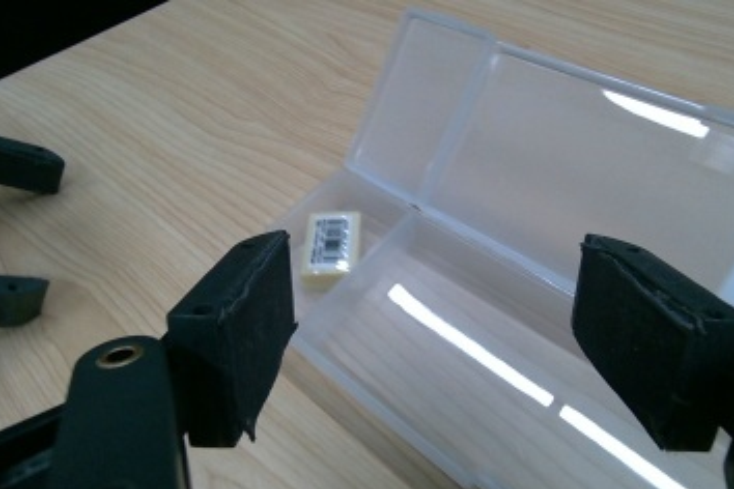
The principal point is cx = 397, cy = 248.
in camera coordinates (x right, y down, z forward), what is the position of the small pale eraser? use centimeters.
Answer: (-2.7, -0.2, 19.2)
